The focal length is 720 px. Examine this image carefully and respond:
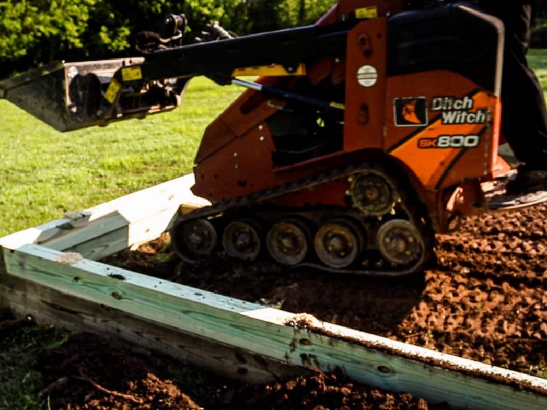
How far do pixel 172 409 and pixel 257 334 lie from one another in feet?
1.70

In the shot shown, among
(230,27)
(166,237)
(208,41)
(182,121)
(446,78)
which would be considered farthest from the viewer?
(230,27)

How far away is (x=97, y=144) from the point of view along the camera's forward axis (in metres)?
10.0

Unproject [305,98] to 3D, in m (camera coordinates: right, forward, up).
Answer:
(0.20, 4.43, 0.65)

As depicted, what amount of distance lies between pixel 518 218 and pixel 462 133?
2.08 meters

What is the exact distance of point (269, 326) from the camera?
11.0 ft

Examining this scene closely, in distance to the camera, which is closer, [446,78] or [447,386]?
[447,386]

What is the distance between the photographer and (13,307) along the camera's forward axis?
4.45 metres

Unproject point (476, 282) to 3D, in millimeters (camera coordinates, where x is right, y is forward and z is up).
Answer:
(1236, 4424, -470)

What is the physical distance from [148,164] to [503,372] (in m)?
6.10

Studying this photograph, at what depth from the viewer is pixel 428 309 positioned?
4.09 meters

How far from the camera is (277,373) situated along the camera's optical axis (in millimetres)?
3405

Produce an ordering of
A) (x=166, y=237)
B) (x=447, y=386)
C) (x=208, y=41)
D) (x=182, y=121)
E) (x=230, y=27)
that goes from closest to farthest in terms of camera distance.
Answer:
(x=447, y=386)
(x=208, y=41)
(x=166, y=237)
(x=182, y=121)
(x=230, y=27)

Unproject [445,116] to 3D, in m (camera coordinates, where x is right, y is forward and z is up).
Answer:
(0.90, 3.80, 0.46)

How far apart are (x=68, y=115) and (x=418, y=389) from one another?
9.87ft

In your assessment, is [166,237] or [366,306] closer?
[366,306]

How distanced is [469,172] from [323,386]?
146cm

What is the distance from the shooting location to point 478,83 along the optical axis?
12.1ft

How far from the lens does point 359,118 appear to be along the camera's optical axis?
4.05m

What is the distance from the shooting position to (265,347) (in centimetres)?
340

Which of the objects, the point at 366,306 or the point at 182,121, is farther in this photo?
the point at 182,121

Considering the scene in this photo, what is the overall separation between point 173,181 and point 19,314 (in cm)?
181

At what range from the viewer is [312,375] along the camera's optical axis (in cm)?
325
